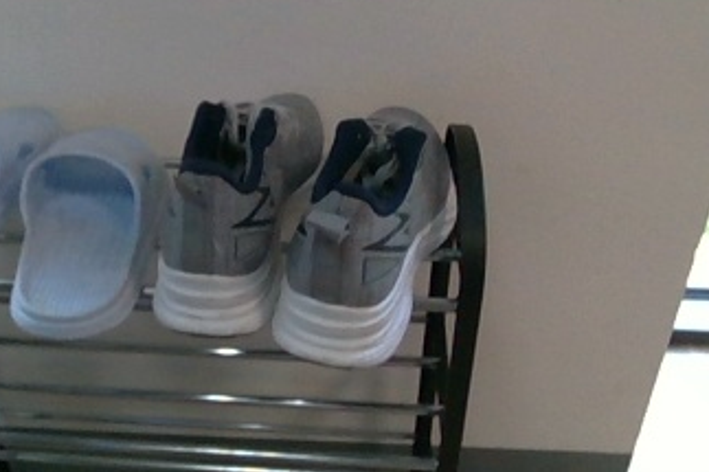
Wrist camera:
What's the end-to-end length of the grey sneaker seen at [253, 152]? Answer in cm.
14.8 cm

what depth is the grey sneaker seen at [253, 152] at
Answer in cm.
51.2 cm

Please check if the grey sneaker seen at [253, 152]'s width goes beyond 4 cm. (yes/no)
yes

